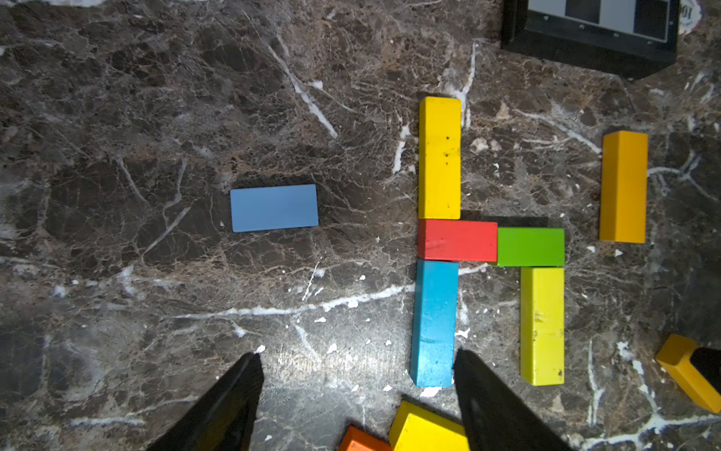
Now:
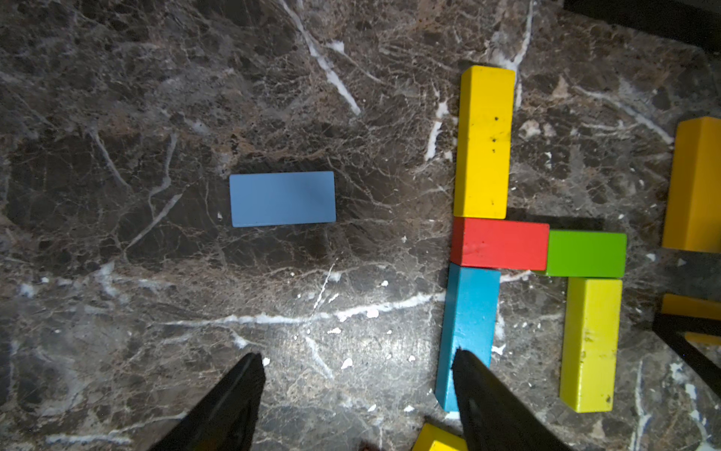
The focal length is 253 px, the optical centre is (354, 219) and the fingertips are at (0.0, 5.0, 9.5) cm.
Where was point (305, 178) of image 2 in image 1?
[292, 191]
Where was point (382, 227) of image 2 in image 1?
[359, 230]
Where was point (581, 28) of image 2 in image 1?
[516, 63]
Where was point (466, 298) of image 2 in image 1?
[430, 287]
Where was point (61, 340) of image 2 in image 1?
[87, 333]
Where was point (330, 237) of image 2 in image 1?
[315, 239]
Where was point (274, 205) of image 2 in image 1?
[267, 214]
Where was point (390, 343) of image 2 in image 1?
[369, 330]
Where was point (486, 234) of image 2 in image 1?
[444, 232]
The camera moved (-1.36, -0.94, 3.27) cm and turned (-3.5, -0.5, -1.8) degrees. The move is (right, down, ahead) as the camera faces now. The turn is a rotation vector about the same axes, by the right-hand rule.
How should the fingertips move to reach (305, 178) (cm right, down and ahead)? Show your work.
Same point in image 1: (292, 191)
Lens distortion: small
With the camera's turn undone = (292, 191) rotated by (3.5, 0.5, 1.8) degrees = (295, 173)
Disparity in x = 295 - 305 = -10 px
Pixels from centre = 295 - 354 = -59 px
Depth = (focal length · move right - pixels from centre · move ahead) / disparity = (253 · (-1.36) - (-59) · 3.27) / (-10) = (-344.08 - (-192.93)) / (-10) = -151.15 / (-10) = 15.1 cm
Right of the camera ≈ -3.0 cm
Down from the camera ≈ -2.3 cm
From the fingertips = (right, down, depth) - fingertips = (-3.0, -2.3, 15.1) - (0.0, 5.0, 9.5) = (-3.0, -7.3, 5.6) cm
If I closed now, would that point be between the fingertips? no
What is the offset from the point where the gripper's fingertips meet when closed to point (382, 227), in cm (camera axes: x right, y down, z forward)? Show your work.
Same point in image 1: (359, 230)
Lens distortion: small
With the camera's turn undone = (359, 230) rotated by (3.5, 0.5, 1.8) degrees = (361, 215)
Disparity in x = 361 - 382 = -21 px
Pixels from centre = 361 - 354 = 7 px
Depth = (focal length · move right - pixels from centre · move ahead) / disparity = (253 · (-1.36) - 7 · 3.27) / (-21) = (-344.08 - 22.89) / (-21) = -366.97 / (-21) = 17.5 cm
Right of the camera = (x - centre x) · depth / focal length = (382 - 354) · 17.5 / 253 = 1.9 cm
Down from the camera = (y - centre y) · depth / focal length = (227 - 219) · 17.5 / 253 = 0.6 cm
From the fingertips = (right, down, depth) - fingertips = (1.9, 0.6, 17.5) - (0.0, 5.0, 9.5) = (1.9, -4.4, 8.0) cm
If I closed now, would that point be between the fingertips? no
